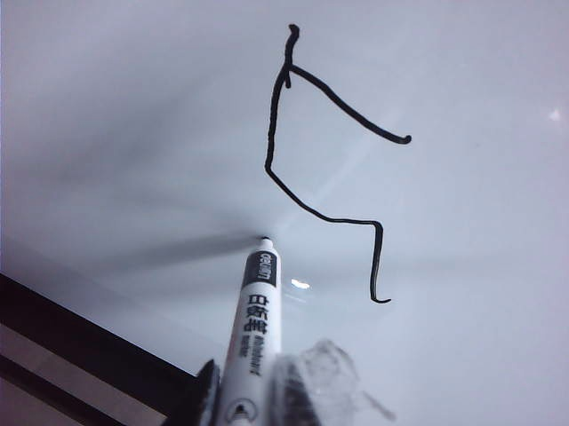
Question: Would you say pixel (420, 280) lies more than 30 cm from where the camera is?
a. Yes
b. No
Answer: b.

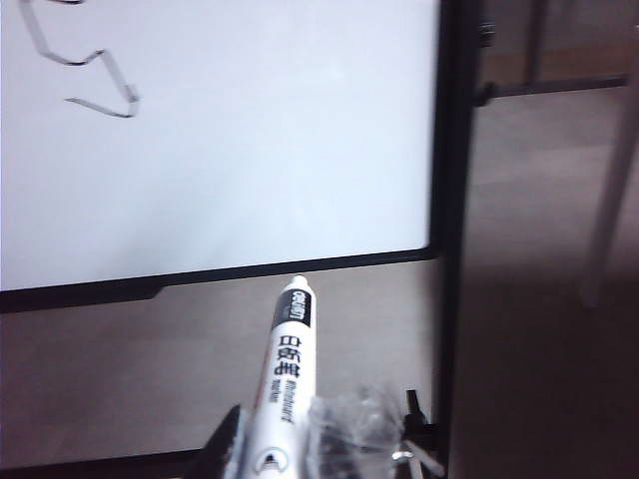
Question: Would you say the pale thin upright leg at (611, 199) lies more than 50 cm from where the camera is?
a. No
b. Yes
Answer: b.

